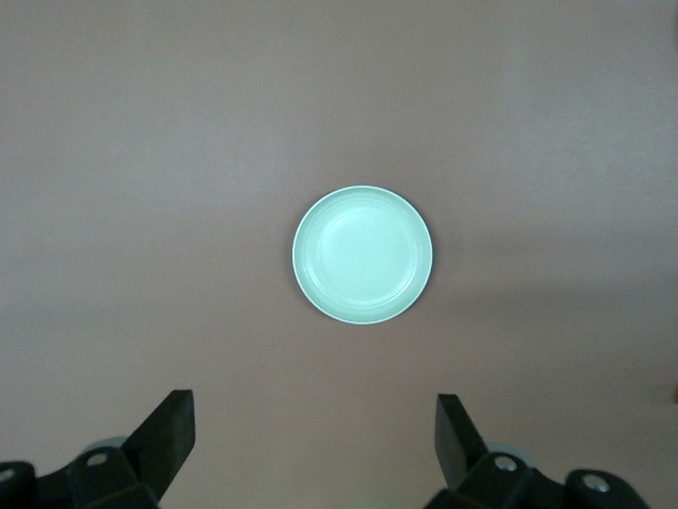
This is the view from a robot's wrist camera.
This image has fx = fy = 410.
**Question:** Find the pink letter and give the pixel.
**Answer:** I can't find the pink letter in this picture.

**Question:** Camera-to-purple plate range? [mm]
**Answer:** I don't see the purple plate anywhere in the frame.

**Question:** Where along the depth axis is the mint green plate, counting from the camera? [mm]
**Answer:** 608 mm

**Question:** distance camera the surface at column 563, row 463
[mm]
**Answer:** 650 mm

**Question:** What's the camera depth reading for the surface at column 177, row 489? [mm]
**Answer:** 687 mm

